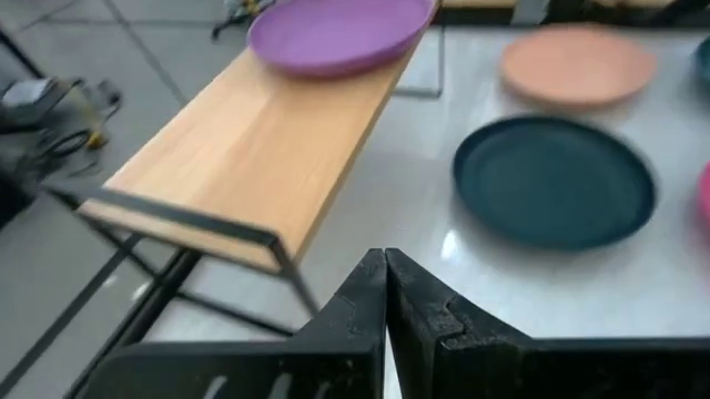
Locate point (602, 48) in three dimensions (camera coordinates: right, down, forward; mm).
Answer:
(357, -226, 517)

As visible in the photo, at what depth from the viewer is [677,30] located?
1.719ft

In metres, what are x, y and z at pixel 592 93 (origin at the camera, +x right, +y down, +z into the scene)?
(0.308, -0.144, 0.466)

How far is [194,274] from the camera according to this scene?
1.394 ft

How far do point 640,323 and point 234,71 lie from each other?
470 mm

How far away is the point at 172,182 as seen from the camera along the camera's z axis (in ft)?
1.008

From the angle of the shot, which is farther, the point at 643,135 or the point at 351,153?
the point at 643,135

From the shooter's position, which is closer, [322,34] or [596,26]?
[322,34]

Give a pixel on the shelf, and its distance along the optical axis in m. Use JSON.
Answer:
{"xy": [255, 144], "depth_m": 0.324}

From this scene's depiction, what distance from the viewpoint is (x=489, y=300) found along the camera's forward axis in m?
0.345

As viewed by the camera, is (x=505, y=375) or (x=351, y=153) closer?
(x=505, y=375)

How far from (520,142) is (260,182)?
0.322m

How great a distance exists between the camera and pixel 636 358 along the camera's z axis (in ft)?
0.112

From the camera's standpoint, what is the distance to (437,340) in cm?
5.9

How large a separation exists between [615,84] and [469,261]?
325 millimetres

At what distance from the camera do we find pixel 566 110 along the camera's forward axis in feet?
1.538

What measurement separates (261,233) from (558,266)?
0.967 feet

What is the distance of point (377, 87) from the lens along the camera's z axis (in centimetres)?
33.7
